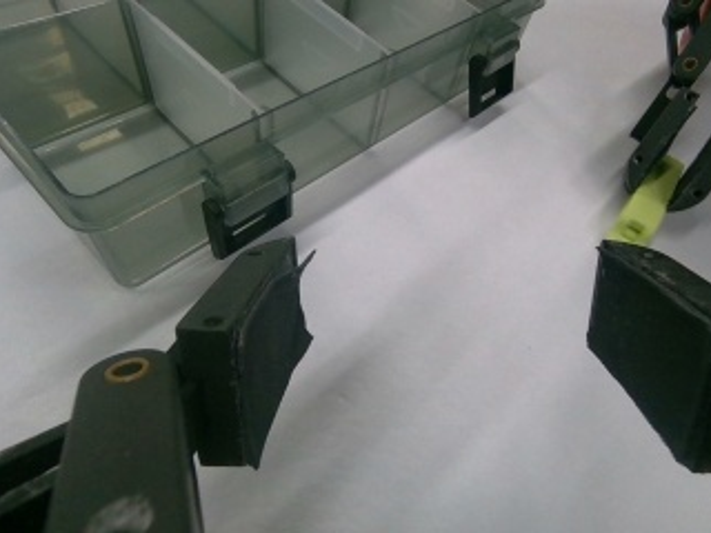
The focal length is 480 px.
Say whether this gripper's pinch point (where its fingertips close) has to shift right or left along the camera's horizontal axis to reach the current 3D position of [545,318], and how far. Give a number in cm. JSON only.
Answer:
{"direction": "right", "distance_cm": 4.3}

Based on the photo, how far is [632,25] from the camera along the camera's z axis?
266mm

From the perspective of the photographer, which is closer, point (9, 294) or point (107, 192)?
point (107, 192)

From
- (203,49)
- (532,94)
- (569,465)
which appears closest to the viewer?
(569,465)

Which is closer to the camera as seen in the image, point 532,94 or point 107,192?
point 107,192

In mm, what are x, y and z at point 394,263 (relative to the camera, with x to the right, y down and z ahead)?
(13, -1, 158)

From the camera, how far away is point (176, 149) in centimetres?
17.1

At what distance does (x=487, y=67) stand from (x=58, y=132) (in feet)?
0.50

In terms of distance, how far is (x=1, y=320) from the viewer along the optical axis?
5.26 inches

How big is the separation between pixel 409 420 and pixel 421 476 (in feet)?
0.05

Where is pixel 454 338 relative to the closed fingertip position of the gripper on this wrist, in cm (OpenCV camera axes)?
(1.1, 2.0, 3.6)

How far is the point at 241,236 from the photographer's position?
0.467 feet

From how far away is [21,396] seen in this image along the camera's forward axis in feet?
0.41

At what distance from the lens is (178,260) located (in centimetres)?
14.5

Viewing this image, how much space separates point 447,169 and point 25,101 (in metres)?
0.14

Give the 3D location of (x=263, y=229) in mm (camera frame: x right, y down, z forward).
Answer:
(-27, -11, 149)

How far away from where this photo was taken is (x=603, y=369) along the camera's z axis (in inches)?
5.75

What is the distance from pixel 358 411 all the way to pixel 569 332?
0.244 ft

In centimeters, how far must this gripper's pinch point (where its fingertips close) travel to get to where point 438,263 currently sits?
5.1

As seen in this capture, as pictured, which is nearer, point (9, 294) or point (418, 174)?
point (9, 294)

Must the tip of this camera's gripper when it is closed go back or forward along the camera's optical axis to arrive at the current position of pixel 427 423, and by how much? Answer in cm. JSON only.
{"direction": "forward", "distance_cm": 2.1}

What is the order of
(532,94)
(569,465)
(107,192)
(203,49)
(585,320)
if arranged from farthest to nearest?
(532,94) > (203,49) > (585,320) > (569,465) > (107,192)

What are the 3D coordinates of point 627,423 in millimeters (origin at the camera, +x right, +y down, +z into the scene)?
(82, 47, 138)

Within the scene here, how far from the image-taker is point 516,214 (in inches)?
6.96

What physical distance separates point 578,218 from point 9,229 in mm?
189

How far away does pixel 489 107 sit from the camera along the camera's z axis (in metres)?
0.21

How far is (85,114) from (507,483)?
173 mm
